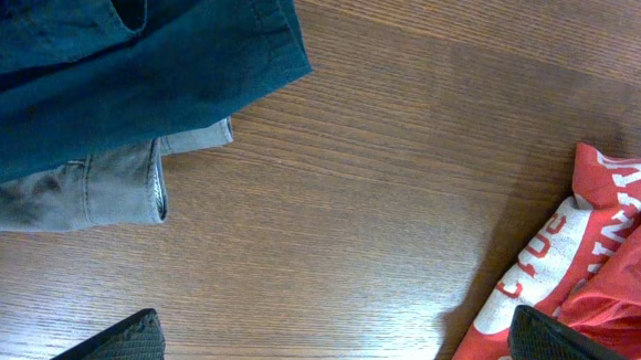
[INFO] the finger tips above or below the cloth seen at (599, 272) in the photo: Below.
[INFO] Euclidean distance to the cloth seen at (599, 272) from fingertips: 243 millimeters.
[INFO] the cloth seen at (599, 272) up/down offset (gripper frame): Down by 85 millimeters.
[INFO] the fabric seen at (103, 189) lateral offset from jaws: Left by 122 millimeters.
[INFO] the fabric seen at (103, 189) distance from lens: 186 millimeters.
